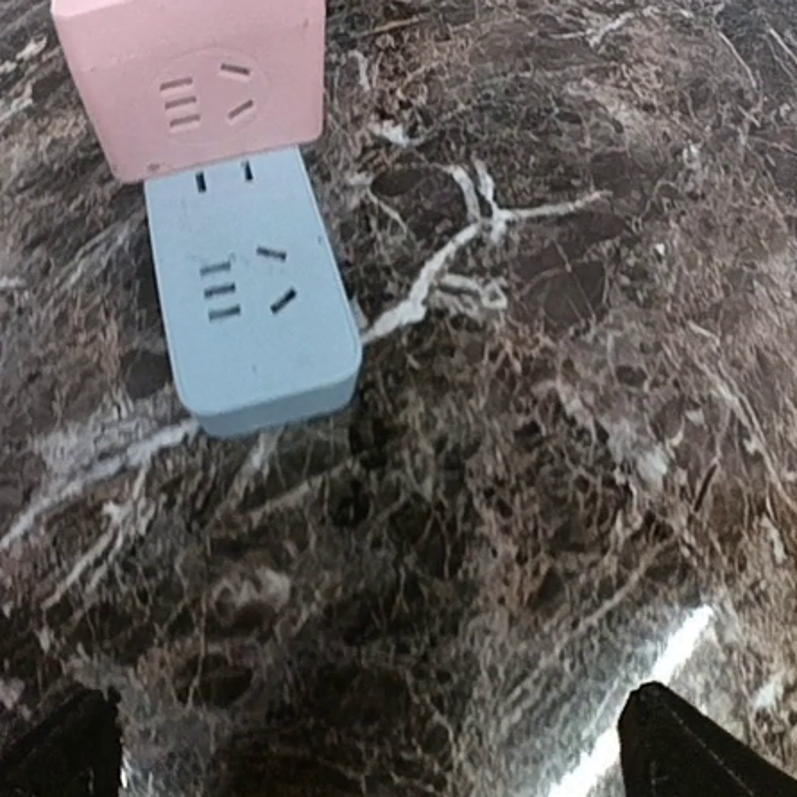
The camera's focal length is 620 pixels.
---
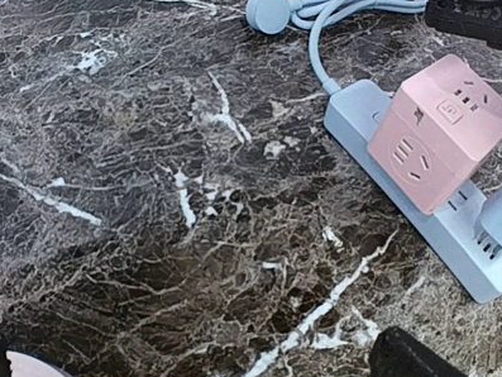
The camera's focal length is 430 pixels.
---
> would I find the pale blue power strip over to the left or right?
right
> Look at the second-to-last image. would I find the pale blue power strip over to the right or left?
left
